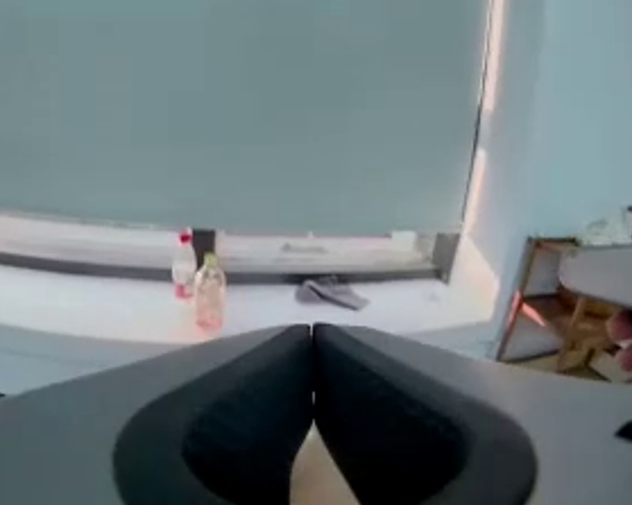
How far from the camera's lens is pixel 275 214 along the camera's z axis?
115.4cm

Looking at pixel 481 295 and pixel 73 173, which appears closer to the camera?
pixel 73 173

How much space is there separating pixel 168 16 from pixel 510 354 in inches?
69.99

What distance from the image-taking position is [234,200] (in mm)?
1103

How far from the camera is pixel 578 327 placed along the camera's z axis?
111.3 centimetres

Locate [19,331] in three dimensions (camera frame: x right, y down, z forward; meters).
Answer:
(-0.878, 0.290, 0.870)

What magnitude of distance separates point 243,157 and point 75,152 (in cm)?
54.7

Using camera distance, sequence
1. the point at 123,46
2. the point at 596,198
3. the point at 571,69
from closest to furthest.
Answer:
the point at 123,46, the point at 571,69, the point at 596,198

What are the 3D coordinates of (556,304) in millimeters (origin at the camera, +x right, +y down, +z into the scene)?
(932, 248, 1225)

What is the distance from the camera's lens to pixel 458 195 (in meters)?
1.308

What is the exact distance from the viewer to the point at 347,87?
1029 millimetres

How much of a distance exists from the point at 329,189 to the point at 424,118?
43.8cm

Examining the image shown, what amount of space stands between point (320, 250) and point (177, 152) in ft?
2.690

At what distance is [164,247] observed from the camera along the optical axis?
4.249 ft

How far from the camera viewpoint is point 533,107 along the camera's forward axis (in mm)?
976

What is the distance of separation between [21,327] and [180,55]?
96.1 cm

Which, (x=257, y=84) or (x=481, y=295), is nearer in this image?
(x=257, y=84)

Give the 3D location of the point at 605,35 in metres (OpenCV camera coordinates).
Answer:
(1.187, -0.787, 0.933)

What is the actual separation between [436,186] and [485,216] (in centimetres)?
23.1

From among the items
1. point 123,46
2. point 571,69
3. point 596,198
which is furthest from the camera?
point 596,198

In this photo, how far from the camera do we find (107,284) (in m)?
1.153

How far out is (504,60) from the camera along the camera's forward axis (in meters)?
1.046

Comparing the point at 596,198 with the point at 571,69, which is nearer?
the point at 571,69
